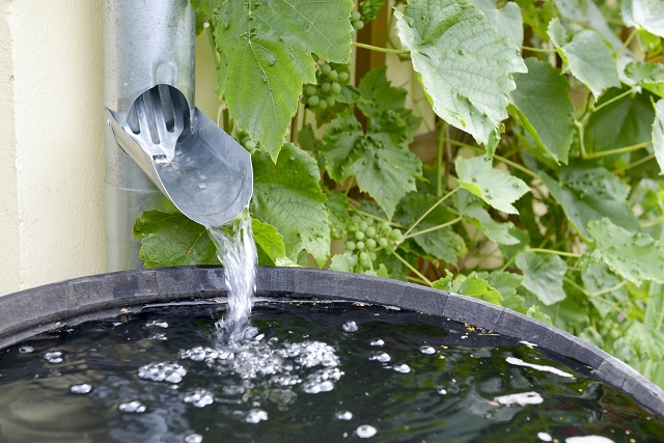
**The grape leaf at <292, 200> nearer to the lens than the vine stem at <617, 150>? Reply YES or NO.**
YES.

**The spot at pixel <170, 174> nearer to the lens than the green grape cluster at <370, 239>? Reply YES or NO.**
YES.

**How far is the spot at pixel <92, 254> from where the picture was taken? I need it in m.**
The depth is 1.142 m.

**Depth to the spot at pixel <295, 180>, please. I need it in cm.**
The spot at pixel <295, 180> sits about 112.5 cm away.

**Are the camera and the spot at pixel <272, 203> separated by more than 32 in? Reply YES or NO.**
YES.

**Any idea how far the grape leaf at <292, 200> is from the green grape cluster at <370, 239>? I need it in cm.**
My estimate is 22.0 cm.

